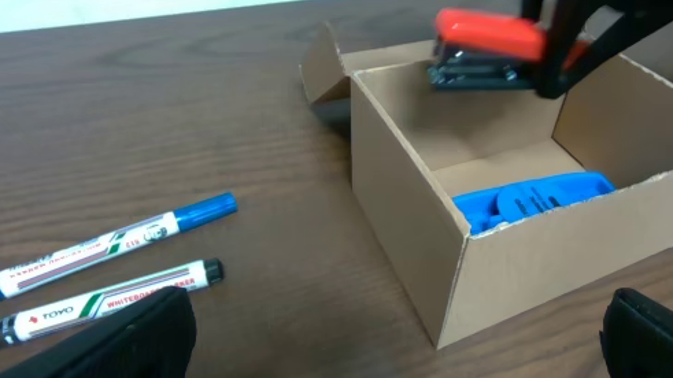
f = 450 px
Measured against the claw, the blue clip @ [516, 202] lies right.
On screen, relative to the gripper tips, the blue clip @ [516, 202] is higher.
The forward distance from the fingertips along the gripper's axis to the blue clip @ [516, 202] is 0.175 m.
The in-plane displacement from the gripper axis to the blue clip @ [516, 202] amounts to 0.078 m right and 0.082 m down.
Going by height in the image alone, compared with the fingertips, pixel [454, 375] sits lower.
